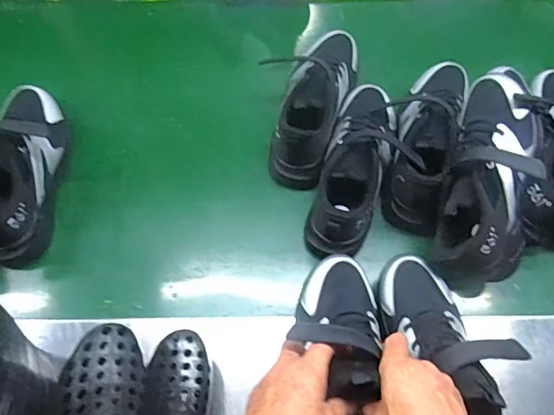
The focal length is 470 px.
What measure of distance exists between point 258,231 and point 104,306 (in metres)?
0.225

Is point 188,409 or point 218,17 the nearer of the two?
point 188,409

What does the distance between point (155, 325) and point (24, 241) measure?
20.2 cm

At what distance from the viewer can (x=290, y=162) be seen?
2.093 ft

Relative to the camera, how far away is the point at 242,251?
2.110 feet

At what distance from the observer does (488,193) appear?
54.5 cm

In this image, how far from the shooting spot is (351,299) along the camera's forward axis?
0.542 metres

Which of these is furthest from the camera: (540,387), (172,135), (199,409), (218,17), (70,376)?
(218,17)

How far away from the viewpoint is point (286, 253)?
0.642m

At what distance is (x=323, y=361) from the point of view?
42.6cm

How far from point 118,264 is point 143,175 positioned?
5.30 inches

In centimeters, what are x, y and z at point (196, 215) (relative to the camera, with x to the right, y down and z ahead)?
(-11.4, 1.1, 66.1)

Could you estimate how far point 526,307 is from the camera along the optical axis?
618 mm

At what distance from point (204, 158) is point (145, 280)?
0.641 feet

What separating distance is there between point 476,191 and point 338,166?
167 mm

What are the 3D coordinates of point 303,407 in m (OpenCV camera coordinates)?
(0.022, 0.164, 0.383)

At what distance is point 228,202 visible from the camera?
0.670 metres

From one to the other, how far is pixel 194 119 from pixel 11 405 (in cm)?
45.3

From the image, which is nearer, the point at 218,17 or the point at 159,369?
the point at 159,369

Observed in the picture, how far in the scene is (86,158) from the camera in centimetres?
68.5

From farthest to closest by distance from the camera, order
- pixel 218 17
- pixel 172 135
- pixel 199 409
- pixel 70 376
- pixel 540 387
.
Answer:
pixel 218 17, pixel 172 135, pixel 540 387, pixel 199 409, pixel 70 376

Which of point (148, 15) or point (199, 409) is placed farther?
point (148, 15)

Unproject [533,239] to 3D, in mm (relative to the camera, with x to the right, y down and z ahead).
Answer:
(331, 41, 600)
